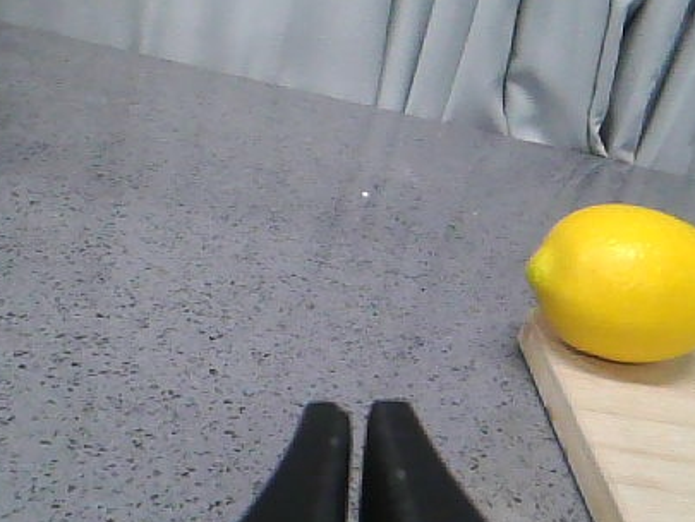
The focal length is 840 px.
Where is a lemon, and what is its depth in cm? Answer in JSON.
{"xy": [630, 282], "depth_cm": 32.7}
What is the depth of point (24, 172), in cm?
43.5
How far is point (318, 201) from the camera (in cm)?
49.2
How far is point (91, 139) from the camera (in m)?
0.50
